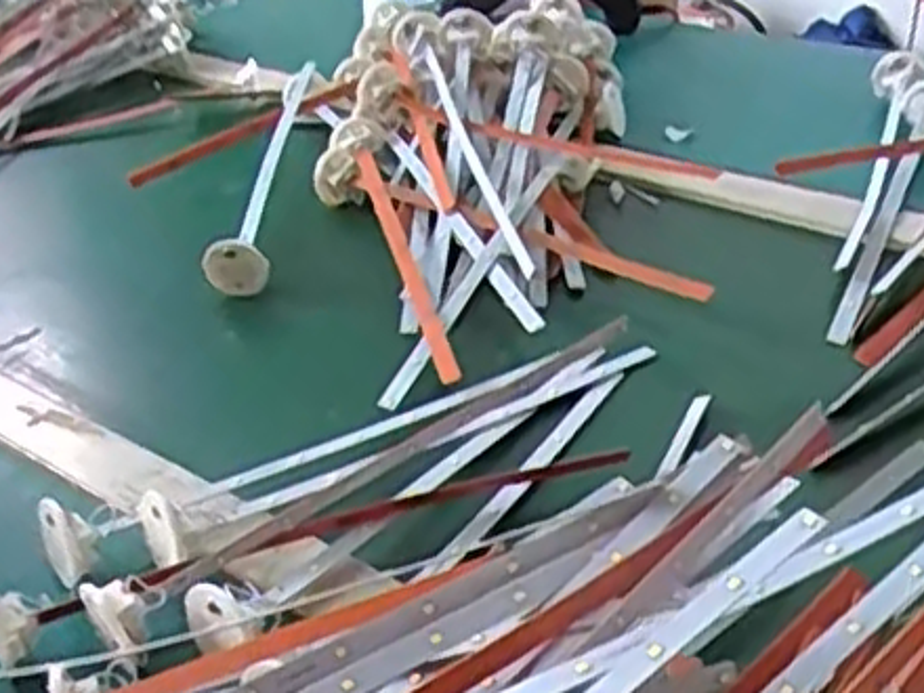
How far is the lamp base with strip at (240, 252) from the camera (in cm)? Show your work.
Endpoints: (305, 63), (253, 296)
Physical size ≈ 16.7 cm
Size in the image = sqrt((305 - 253)^2 + (296 - 63)^2) = 239 px
Focal length ≈ 1230 px
Depth = focal length * physical size / size in the image = 1230 * 16.7 / 239 = 85.9 cm
